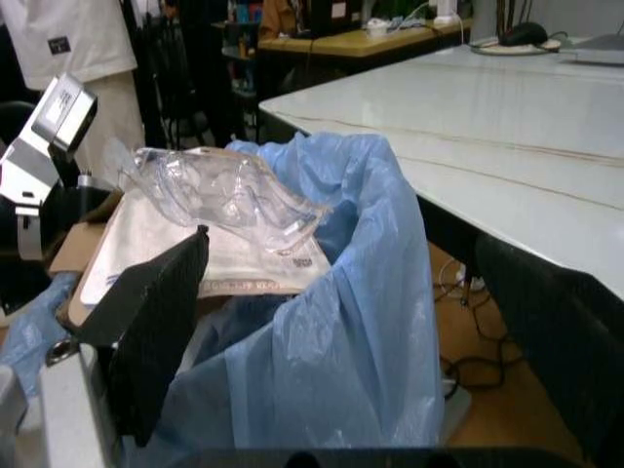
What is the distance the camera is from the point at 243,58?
2656mm

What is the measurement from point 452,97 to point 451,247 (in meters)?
0.29

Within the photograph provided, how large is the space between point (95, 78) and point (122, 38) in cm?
11.8

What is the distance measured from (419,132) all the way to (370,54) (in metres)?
0.97

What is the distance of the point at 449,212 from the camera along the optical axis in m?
0.28

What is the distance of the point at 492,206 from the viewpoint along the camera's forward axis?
0.27 metres

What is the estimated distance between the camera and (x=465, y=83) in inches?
22.29

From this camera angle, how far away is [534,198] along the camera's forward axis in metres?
0.27

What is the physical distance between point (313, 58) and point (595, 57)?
1.16 meters

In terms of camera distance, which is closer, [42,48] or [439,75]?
[439,75]

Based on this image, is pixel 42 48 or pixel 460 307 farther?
pixel 460 307

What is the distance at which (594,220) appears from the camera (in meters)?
0.24

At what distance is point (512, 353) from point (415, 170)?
3.327 ft

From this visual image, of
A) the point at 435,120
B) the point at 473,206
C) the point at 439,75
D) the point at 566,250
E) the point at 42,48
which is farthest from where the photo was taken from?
the point at 42,48

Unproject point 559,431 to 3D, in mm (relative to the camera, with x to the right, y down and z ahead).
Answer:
(722, 415, 884)

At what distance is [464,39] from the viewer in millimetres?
1578

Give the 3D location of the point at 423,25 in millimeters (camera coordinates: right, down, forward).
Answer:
(567, -761, 1504)

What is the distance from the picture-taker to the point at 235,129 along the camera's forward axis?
216.6 cm

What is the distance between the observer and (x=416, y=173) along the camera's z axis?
1.100 feet

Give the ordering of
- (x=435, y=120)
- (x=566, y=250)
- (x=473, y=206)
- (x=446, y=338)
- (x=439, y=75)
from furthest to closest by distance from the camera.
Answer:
1. (x=446, y=338)
2. (x=439, y=75)
3. (x=435, y=120)
4. (x=473, y=206)
5. (x=566, y=250)

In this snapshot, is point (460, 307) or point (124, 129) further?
point (460, 307)

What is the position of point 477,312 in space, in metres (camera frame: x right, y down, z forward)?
(0.677, 0.224, 1.236)
